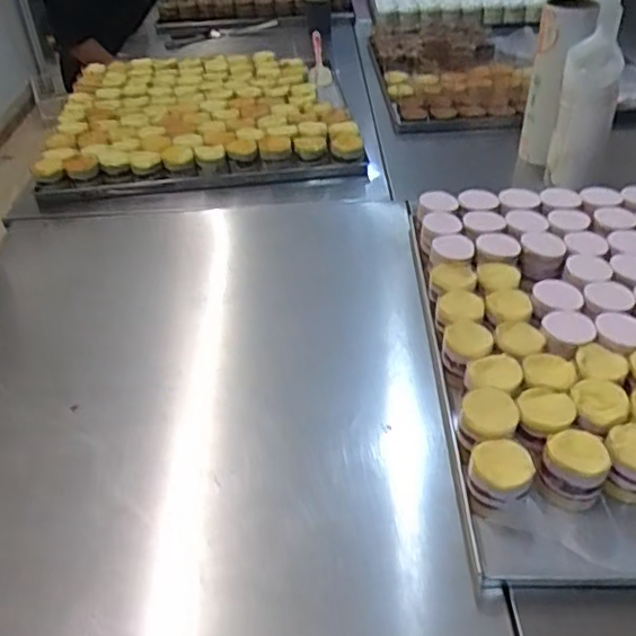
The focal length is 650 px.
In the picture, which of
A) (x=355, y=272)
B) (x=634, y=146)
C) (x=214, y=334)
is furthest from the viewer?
(x=634, y=146)

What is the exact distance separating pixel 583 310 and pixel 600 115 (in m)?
0.427

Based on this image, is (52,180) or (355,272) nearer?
(355,272)

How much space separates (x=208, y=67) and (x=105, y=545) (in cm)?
120.1

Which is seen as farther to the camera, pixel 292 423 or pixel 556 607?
pixel 292 423

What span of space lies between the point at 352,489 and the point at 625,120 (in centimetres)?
104.0

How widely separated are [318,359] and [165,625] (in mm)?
377

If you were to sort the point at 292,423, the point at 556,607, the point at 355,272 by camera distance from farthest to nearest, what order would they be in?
the point at 355,272 → the point at 292,423 → the point at 556,607

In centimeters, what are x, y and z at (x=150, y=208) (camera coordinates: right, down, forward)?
(-30.1, -19.7, 116.4)

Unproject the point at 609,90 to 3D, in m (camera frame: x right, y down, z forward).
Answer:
(0.451, -0.352, 1.003)

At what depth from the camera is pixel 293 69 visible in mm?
1477

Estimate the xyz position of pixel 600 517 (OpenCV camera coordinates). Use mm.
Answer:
(273, 193, 627)

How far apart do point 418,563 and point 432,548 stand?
0.065ft

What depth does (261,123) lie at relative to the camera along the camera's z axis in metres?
1.240

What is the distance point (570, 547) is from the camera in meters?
0.594

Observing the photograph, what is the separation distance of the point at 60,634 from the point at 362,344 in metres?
0.473

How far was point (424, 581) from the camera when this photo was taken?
1.925ft

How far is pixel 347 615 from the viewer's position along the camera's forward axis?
0.572 metres

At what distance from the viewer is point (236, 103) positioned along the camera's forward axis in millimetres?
1352

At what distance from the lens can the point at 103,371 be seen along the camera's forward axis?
81.7 cm

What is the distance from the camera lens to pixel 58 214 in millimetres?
1108

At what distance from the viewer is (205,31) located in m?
1.883
